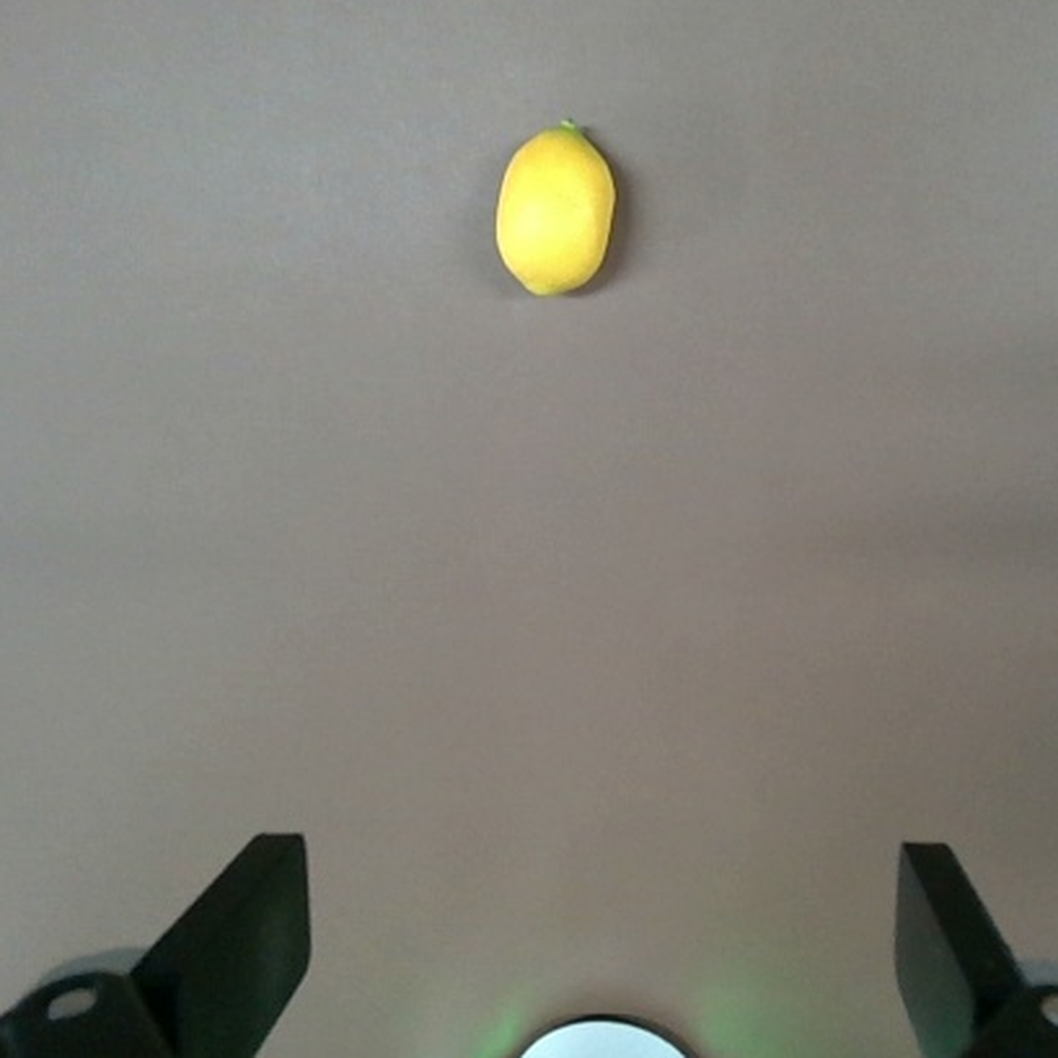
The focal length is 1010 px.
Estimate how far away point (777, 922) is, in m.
0.699
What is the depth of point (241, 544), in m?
0.645
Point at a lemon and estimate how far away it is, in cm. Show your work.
Position in the image: (552, 210)
Endpoints: (556, 125), (556, 293)
Size in pixels = 293 - 125 = 168 px
Physical size ≈ 8.8 cm
Distance = focal length * physical size / size in pixels = 1010 * 8.8 / 168 = 52.9 cm
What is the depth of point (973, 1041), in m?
0.109
